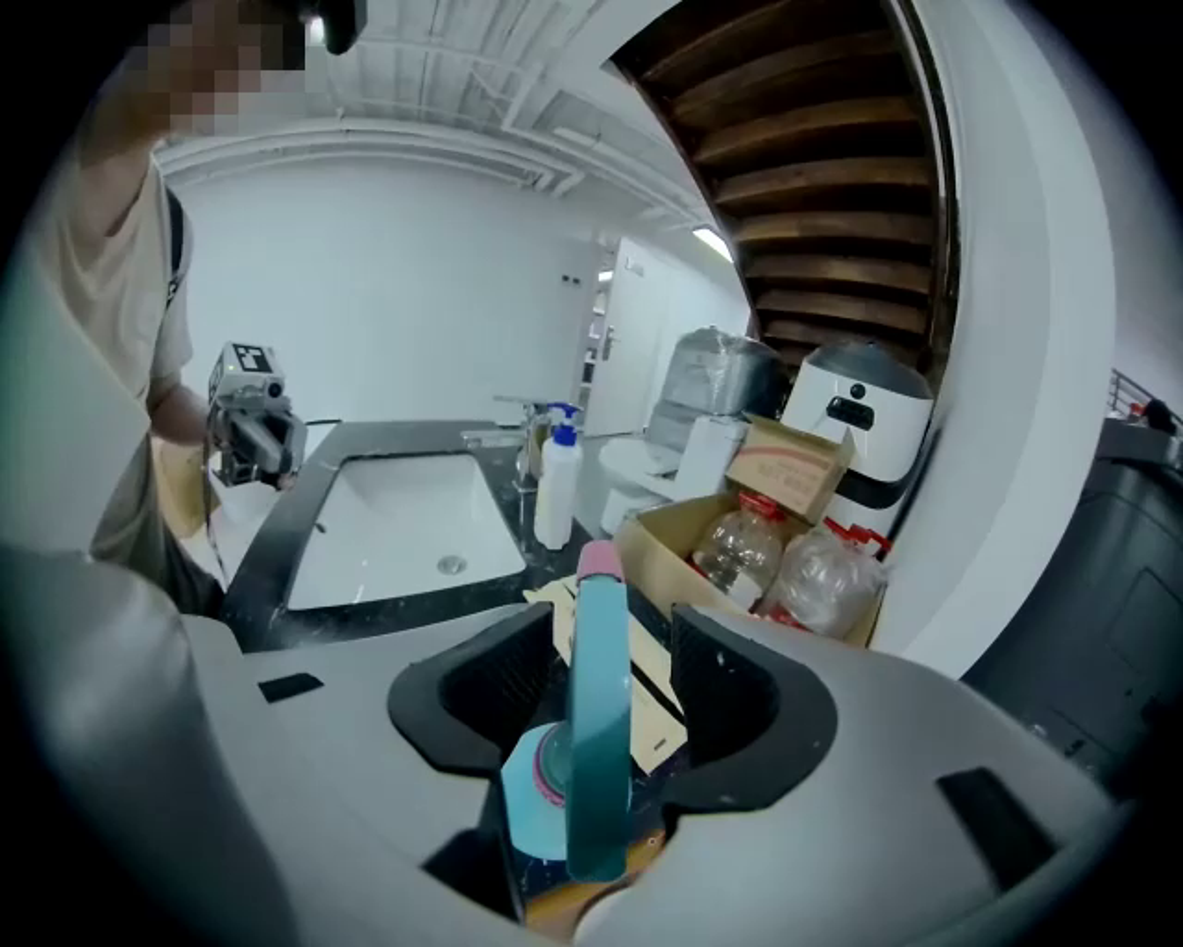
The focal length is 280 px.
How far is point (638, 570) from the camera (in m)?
0.614
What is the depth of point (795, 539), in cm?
71.8
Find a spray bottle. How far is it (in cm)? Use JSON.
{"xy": [561, 452], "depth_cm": 34.6}
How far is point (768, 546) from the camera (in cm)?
70.6
